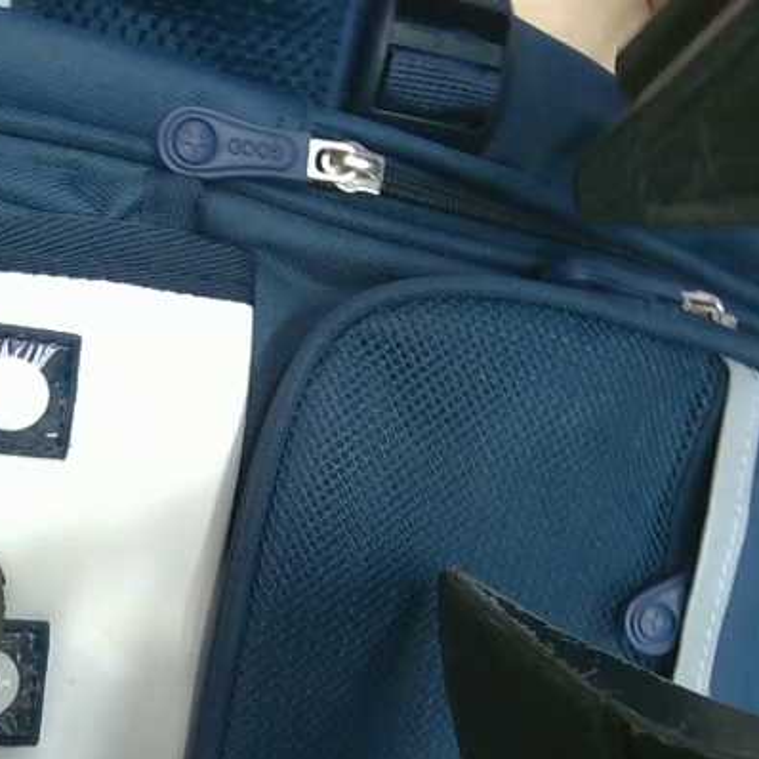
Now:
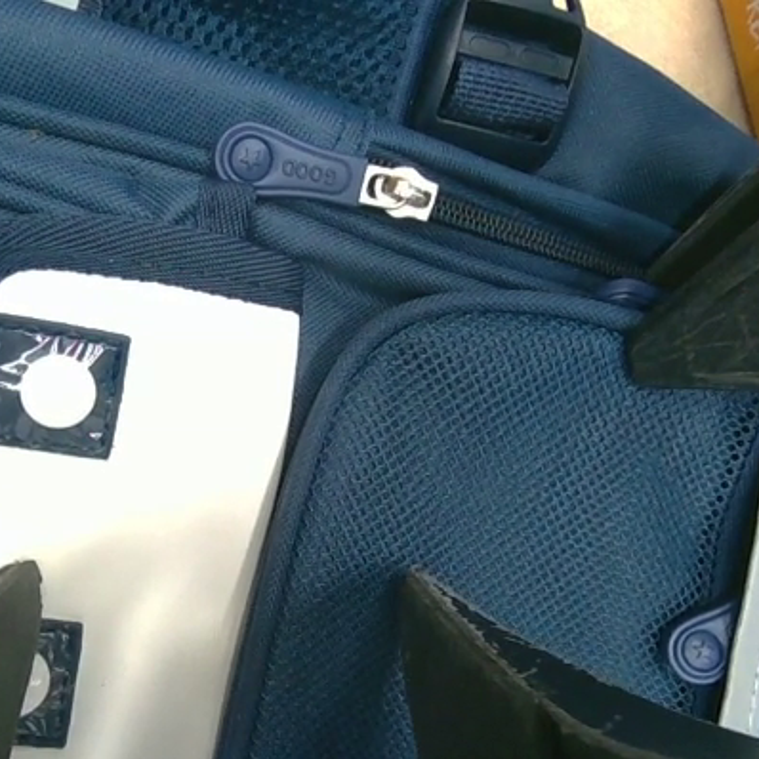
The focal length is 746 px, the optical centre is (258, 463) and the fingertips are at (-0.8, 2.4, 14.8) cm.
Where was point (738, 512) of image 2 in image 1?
[691, 488]
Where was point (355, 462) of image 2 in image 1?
[319, 457]
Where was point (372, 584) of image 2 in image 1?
[343, 579]
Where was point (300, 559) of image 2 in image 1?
[266, 556]
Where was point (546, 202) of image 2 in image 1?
[493, 180]
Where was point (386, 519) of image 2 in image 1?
[353, 513]
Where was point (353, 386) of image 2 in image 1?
[315, 378]
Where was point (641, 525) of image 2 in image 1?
[601, 503]
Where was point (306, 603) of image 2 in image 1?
[274, 599]
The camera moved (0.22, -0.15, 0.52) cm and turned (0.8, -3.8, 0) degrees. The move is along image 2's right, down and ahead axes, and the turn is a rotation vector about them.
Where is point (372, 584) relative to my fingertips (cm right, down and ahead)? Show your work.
Match in image 1: (343, 579)
Lens distortion: too large to triangulate
Estimated depth ≈ 14.4 cm
Right of the camera = (x − centre x) × depth ÷ focal length = (372 − 258) × 14.4 ÷ 746 = 2.2 cm
Down from the camera = (y − centre y) × depth ÷ focal length = (584 − 463) × 14.4 ÷ 746 = 2.3 cm
Offset = (right, down, depth) − fingertips = (2.2, 2.3, 14.4) − (-0.8, 2.4, 14.8) = (3.0, -0.1, -0.4) cm
Between the fingers? maybe
